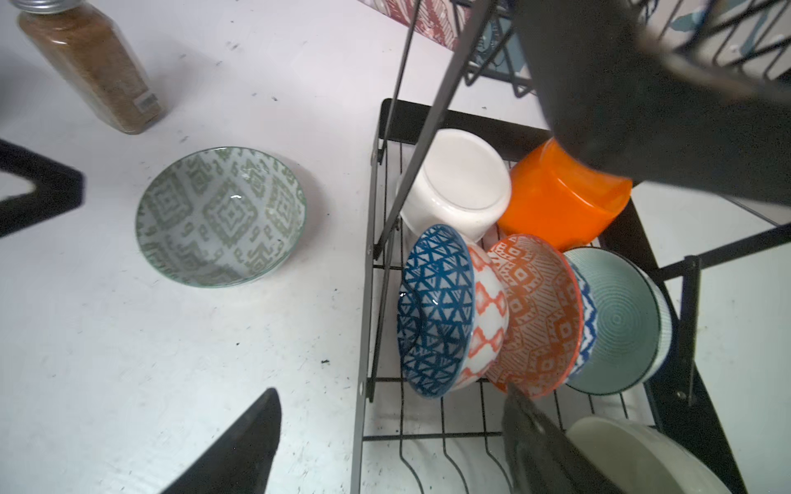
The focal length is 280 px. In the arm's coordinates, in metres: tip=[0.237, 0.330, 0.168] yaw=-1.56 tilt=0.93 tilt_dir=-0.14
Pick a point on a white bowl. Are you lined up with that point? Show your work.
White bowl: at (459, 194)
Spot straight below the gripper: (354, 392)
Error right in the picture ≈ 0.079 m
Error up in the picture ≈ 0.146 m
Picture right, in the arm's axes = (cos(yaw), sin(yaw)) = (cos(-1.56), sin(-1.56)) = (0.011, -1.000)
Picture up, in the arm's axes = (-sin(yaw), cos(yaw)) = (1.000, 0.011)
Move = error right × picture right + error up × picture up = 0.079 × (0.011, -1.000) + 0.146 × (1.000, 0.011) = (0.147, -0.077) m
New position = tip + move = (0.237, 0.330) + (0.147, -0.077) = (0.384, 0.253) m
Length of the move = √(0.147² + (-0.077)²) = 0.166 m
Lined up (within 0.02 m)? 0.166 ≥ 0.02, so no
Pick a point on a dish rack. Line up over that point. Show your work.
Dish rack: at (427, 445)
Spot straight below the gripper: (354, 392)
Error right in the picture ≈ 0.063 m
Error up in the picture ≈ -0.038 m
Picture right, in the arm's axes = (cos(yaw), sin(yaw)) = (cos(-1.56), sin(-1.56)) = (0.011, -1.000)
Picture up, in the arm's axes = (-sin(yaw), cos(yaw)) = (1.000, 0.011)
Move = error right × picture right + error up × picture up = 0.063 × (0.011, -1.000) + (-0.038) × (1.000, 0.011) = (-0.037, -0.063) m
New position = tip + move = (0.237, 0.330) + (-0.037, -0.063) = (0.200, 0.267) m
Length of the move = √((-0.037)² + (-0.063)²) = 0.073 m
Lined up already (within 0.02 m)? 0.073 ≥ 0.02, so no
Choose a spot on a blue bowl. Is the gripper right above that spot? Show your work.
Blue bowl: at (438, 280)
Spot straight below the gripper: (354, 392)
Error right in the picture ≈ 0.067 m
Error up in the picture ≈ 0.083 m
Picture right, in the arm's axes = (cos(yaw), sin(yaw)) = (cos(-1.56), sin(-1.56)) = (0.011, -1.000)
Picture up, in the arm's axes = (-sin(yaw), cos(yaw)) = (1.000, 0.011)
Move = error right × picture right + error up × picture up = 0.067 × (0.011, -1.000) + 0.083 × (1.000, 0.011) = (0.084, -0.066) m
New position = tip + move = (0.237, 0.330) + (0.084, -0.066) = (0.321, 0.264) m
Length of the move = √(0.084² + (-0.066)²) = 0.107 m
Lined up (within 0.02 m)? 0.107 ≥ 0.02, so no
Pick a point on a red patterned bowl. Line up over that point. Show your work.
Red patterned bowl: at (539, 352)
Spot straight below the gripper: (354, 392)
Error right in the picture ≈ 0.152 m
Error up in the picture ≈ 0.027 m
Picture right, in the arm's axes = (cos(yaw), sin(yaw)) = (cos(-1.56), sin(-1.56)) = (0.011, -1.000)
Picture up, in the arm's axes = (-sin(yaw), cos(yaw)) = (1.000, 0.011)
Move = error right × picture right + error up × picture up = 0.152 × (0.011, -1.000) + 0.027 × (1.000, 0.011) = (0.029, -0.152) m
New position = tip + move = (0.237, 0.330) + (0.029, -0.152) = (0.266, 0.178) m
Length of the move = √(0.029² + (-0.152)²) = 0.155 m
Lined up already (within 0.02 m)? 0.155 ≥ 0.02, so no
